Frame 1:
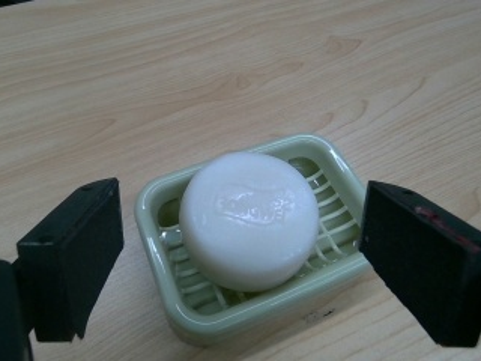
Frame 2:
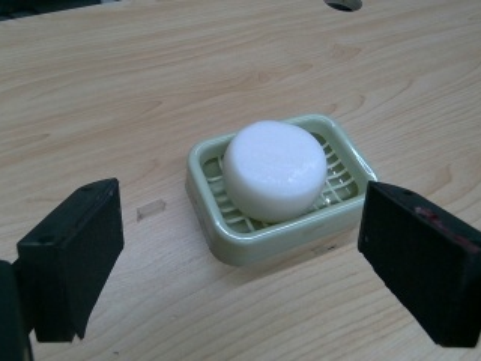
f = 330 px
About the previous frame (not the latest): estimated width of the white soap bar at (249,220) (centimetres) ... 6.2
